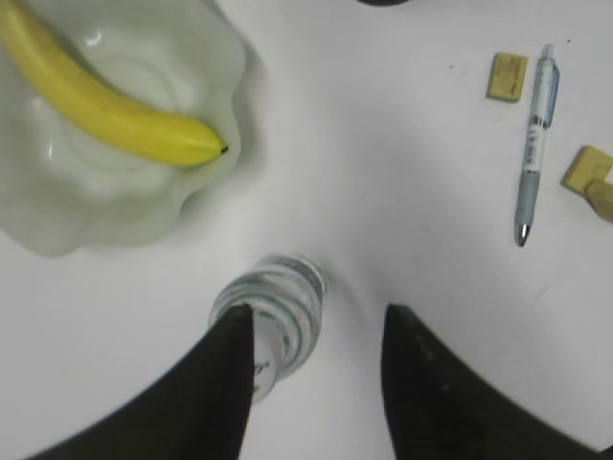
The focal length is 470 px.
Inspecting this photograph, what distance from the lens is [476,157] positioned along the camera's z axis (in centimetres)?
34.1

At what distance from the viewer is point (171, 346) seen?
1.165 feet

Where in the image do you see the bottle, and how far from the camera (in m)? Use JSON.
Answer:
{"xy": [273, 310], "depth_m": 0.215}

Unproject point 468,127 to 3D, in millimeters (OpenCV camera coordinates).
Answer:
(117, -61, 341)

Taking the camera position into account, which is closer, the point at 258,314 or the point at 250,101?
the point at 258,314

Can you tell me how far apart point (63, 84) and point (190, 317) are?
18.5cm

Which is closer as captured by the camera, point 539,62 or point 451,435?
point 451,435

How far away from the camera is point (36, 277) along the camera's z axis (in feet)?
1.184

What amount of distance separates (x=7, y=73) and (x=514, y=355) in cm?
41.6

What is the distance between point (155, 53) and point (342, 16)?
0.141 metres

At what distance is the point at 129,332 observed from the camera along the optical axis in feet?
1.171

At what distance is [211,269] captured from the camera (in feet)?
1.159

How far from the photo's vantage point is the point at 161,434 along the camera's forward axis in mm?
66

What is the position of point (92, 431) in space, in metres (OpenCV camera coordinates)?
(-0.030, 0.031, 0.068)

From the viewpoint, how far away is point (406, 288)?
34.5cm

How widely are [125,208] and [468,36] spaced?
0.898 ft

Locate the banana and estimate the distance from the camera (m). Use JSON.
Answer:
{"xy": [116, 115], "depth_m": 0.314}

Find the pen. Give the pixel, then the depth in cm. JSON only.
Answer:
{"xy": [533, 144], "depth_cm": 33.8}

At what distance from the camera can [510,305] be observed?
341 millimetres

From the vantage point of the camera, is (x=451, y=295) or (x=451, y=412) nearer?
(x=451, y=412)
